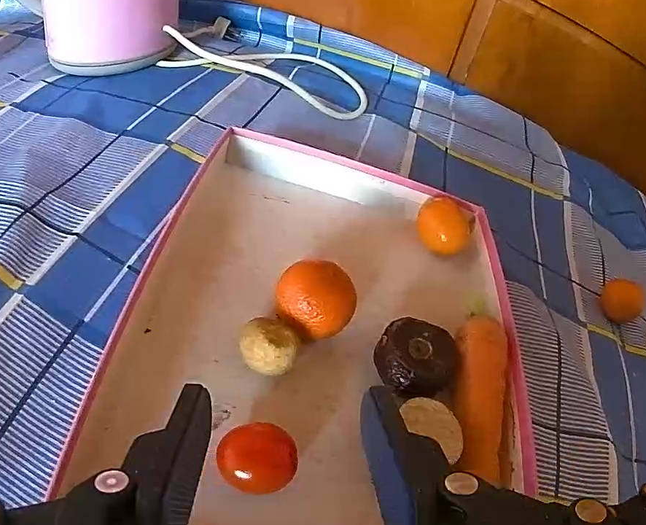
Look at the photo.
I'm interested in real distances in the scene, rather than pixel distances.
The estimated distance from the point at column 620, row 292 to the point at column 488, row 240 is 143 millimeters.
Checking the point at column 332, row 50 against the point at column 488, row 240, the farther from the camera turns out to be the point at column 332, row 50.
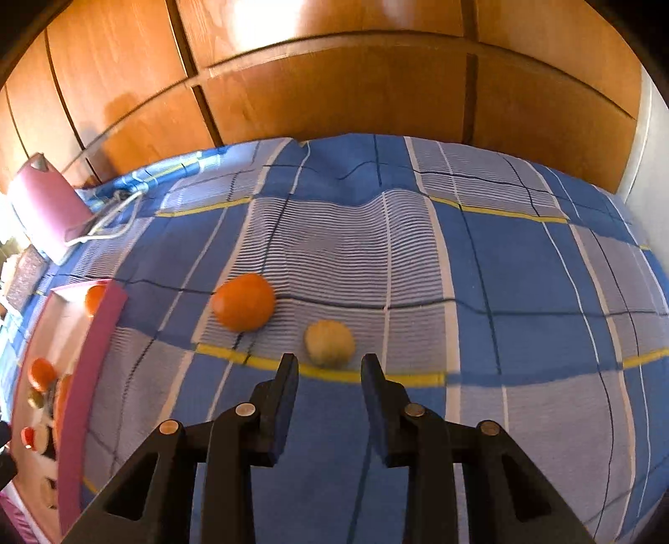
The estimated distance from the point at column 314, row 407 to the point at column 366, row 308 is 70 millimeters.
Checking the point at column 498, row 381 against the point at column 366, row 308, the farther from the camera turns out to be the point at column 366, row 308.
